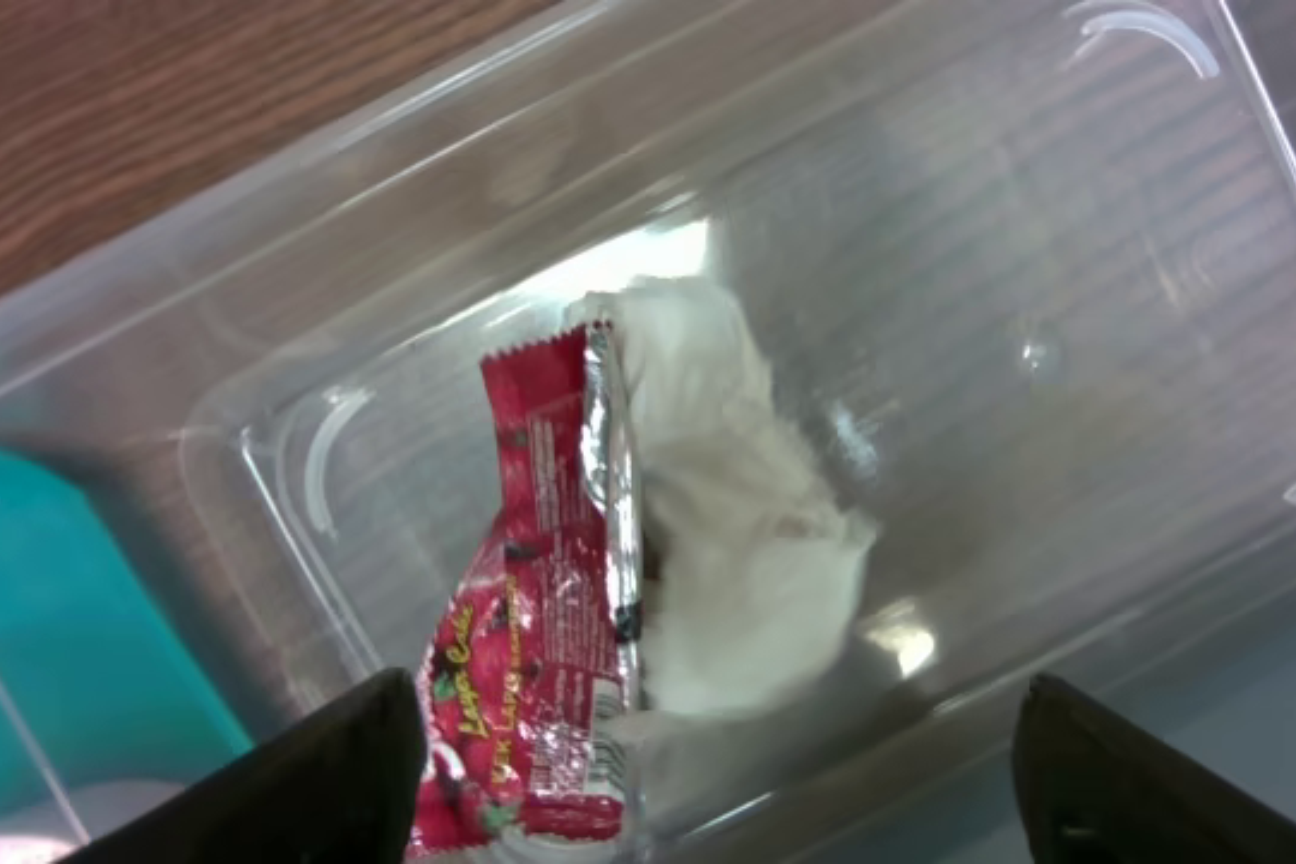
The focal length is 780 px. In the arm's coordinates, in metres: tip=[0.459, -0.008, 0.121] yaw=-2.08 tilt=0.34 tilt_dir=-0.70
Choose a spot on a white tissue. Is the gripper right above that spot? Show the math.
White tissue: at (752, 601)
Going straight down, the gripper lands at: (693, 551)
Gap right in the image ≈ 0.014 m
Gap up in the image ≈ -0.012 m
Image right, in the arm's axes = (cos(yaw), sin(yaw)) = (cos(-2.08), sin(-2.08)) = (-0.487, -0.873)
Image up, in the arm's axes = (-sin(yaw), cos(yaw)) = (0.873, -0.487)
Move = gap right * image right + gap up * image up = 0.014 * (-0.487, -0.873) + (-0.012) * (0.873, -0.487) = (-0.017, -0.006) m
New position = tip + move = (0.459, -0.008) + (-0.017, -0.006) = (0.442, -0.014) m
Length of the move = sqrt((-0.017)^2 + (-0.006)^2) = 0.018 m
Lined up (within 0.02 m)? 0.018 < 0.02, so yes
